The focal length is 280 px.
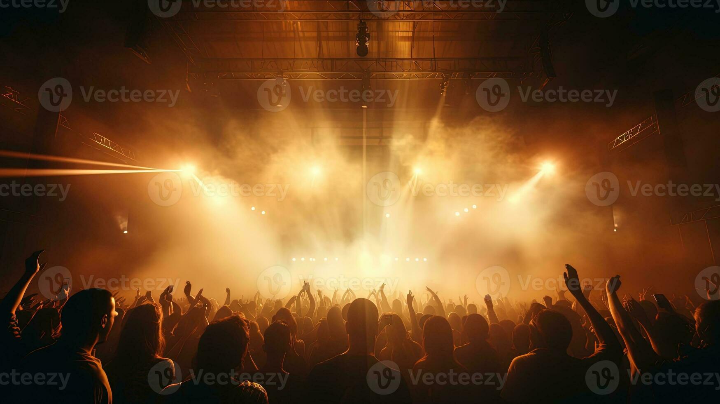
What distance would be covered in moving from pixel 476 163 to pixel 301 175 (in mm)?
8685

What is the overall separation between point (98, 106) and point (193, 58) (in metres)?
3.52

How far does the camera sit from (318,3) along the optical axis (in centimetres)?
739

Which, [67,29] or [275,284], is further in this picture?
[275,284]

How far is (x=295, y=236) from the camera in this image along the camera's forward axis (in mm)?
16734

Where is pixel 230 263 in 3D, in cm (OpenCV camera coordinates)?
(-696, 330, 1492)

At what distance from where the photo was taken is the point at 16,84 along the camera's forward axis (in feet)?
22.9

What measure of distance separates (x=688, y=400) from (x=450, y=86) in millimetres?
8402

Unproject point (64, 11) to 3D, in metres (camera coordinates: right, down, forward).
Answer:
(-6.91, -4.45, 6.50)

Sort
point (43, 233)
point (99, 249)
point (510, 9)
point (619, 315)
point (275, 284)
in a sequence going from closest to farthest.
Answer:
point (619, 315)
point (510, 9)
point (43, 233)
point (99, 249)
point (275, 284)

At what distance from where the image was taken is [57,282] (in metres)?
8.54

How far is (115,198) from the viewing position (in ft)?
34.7

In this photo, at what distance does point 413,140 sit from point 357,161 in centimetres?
317

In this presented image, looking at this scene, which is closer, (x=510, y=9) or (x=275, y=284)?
(x=510, y=9)

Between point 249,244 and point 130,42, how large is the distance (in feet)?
37.3

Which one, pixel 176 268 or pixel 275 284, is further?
pixel 275 284

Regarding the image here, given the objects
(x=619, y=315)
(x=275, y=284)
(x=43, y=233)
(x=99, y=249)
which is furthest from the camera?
(x=275, y=284)

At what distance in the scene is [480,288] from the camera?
1444 cm

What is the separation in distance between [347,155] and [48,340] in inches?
491

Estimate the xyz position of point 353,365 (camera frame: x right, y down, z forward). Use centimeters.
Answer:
(-5, 113, 192)

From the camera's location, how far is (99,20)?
6.95 metres

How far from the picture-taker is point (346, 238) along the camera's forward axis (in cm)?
1697

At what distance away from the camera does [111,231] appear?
1048cm
